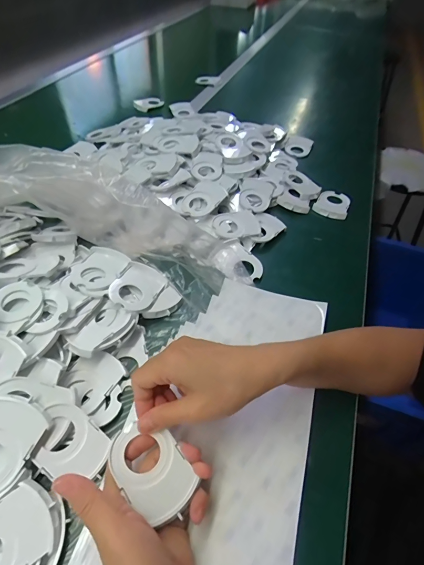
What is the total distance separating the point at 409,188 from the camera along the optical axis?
1.196 m

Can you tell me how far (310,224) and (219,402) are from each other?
1.271 feet

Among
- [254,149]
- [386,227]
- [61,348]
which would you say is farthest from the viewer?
[386,227]

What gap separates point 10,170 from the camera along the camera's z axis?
0.409 m

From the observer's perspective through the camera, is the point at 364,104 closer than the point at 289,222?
No

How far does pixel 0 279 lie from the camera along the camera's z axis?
1.221 ft

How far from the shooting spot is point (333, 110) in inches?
39.34

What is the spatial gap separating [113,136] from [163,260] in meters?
0.393

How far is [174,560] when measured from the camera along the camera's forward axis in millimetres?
232

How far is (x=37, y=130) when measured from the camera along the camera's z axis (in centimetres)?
221.8

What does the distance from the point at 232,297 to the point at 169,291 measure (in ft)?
0.281

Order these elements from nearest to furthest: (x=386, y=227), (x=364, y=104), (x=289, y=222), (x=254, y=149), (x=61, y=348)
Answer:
(x=61, y=348)
(x=289, y=222)
(x=254, y=149)
(x=364, y=104)
(x=386, y=227)

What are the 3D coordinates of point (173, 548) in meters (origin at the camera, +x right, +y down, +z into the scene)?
(-0.029, 0.200, 0.240)

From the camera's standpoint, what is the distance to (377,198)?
1271 mm

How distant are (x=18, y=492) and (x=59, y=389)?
0.086 m

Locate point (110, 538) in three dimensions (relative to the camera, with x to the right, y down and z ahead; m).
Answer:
(-0.066, 0.167, 0.208)

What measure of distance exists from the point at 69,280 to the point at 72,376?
117mm

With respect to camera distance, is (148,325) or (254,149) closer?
(148,325)

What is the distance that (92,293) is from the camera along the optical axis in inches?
15.21

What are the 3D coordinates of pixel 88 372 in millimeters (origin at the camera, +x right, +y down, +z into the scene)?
(-137, 99, 354)

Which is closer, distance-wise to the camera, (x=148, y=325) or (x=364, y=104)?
(x=148, y=325)

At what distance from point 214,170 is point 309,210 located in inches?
7.12

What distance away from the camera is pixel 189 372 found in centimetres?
25.9
